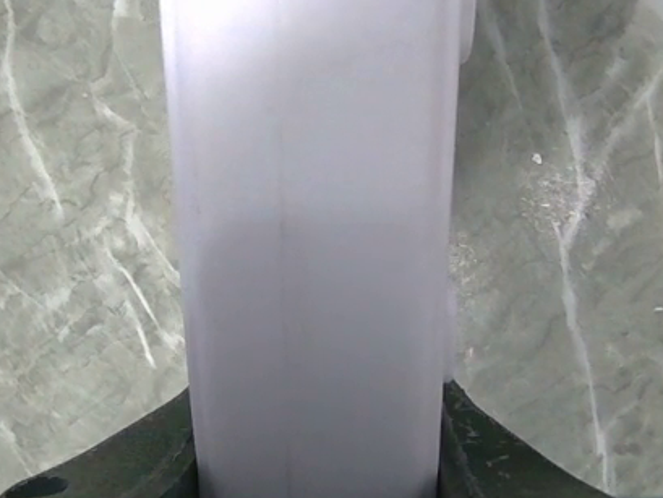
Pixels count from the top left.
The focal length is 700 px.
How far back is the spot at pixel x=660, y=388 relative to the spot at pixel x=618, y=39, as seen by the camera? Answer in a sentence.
The spot at pixel x=660, y=388 sits 0.037 m further back.
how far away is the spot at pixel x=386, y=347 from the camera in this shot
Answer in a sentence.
Its depth is about 0.078 m.
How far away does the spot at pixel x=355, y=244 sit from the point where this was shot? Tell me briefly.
Maybe 0.075 m.
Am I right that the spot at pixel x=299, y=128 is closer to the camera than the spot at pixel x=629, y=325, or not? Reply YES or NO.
YES
